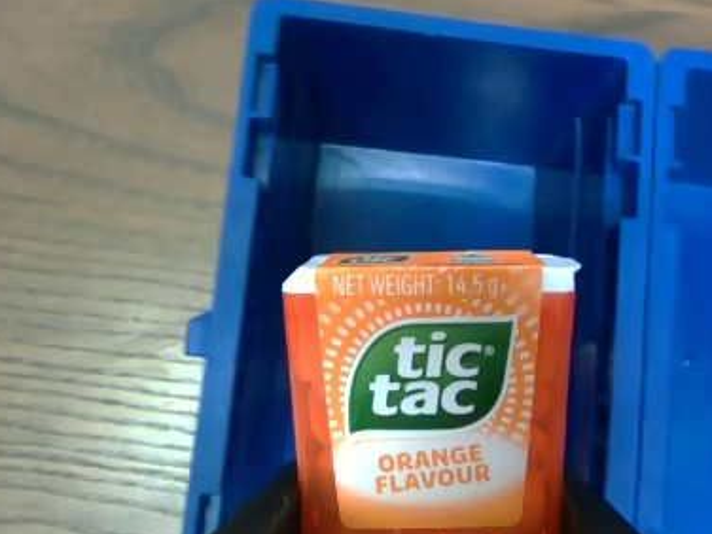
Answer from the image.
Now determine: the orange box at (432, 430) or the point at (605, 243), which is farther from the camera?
point at (605, 243)
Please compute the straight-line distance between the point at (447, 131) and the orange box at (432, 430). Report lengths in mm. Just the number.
139
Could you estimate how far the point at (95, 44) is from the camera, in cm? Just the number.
23.6
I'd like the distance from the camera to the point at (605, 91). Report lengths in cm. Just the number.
15.7
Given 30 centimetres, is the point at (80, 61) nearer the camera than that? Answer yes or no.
Yes
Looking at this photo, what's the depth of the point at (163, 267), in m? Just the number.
0.223
